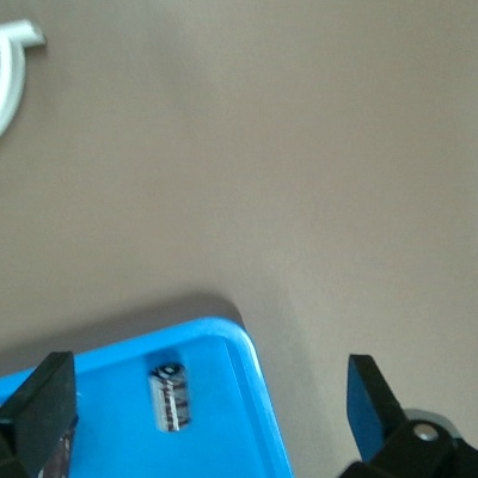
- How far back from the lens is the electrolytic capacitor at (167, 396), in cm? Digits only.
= 37.1
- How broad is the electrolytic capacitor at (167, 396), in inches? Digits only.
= 1.1
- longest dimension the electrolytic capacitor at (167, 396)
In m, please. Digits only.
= 0.054
